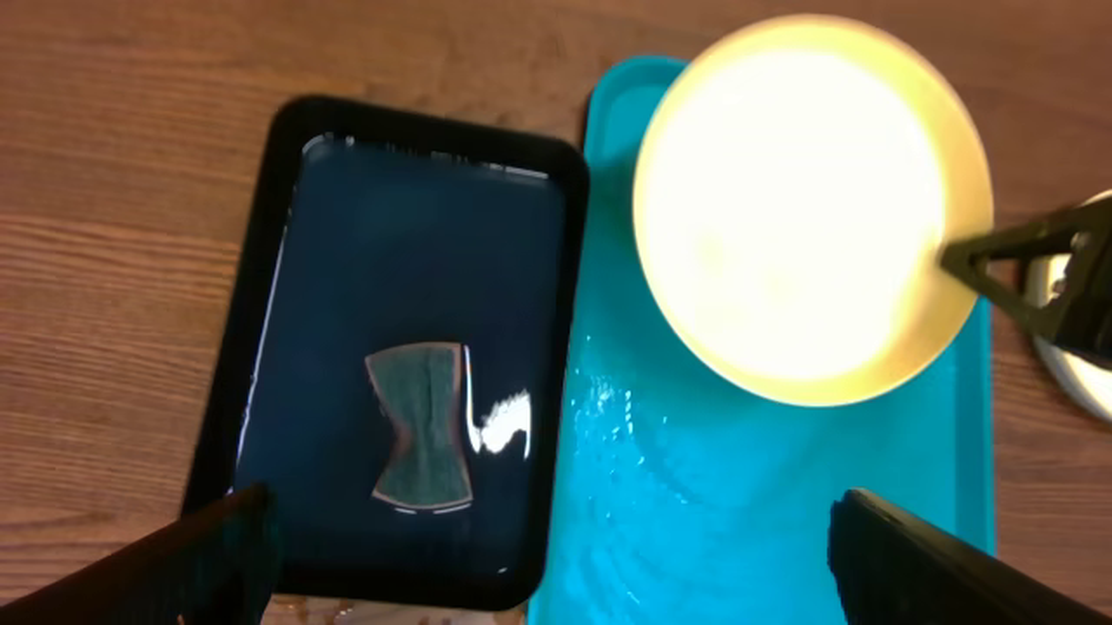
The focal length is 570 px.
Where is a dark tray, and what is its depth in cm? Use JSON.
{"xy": [419, 252], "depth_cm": 35.2}
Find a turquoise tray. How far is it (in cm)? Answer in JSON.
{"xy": [704, 471], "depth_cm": 36.1}
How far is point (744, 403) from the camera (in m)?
0.373
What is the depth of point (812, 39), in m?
0.268
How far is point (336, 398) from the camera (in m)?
0.331
